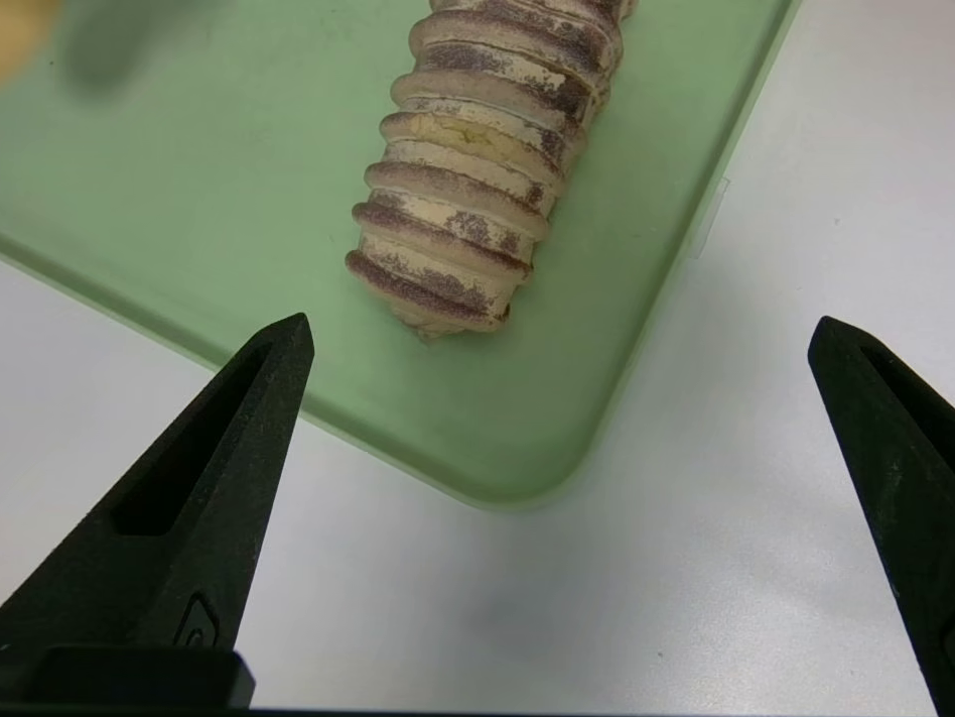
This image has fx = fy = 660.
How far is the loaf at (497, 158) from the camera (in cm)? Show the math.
Actual size ≈ 6.3 cm
Edge pixels: (382, 121), (566, 180)
Size in pixels = √((566 - 382)² + (180 - 121)²) = 193 px
Distance from the camera = focal length × actual size / size in pixels = 660 × 6.3 / 193 = 21.5 cm
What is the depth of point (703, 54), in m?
0.233
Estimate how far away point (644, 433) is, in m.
0.225
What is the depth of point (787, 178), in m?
0.225
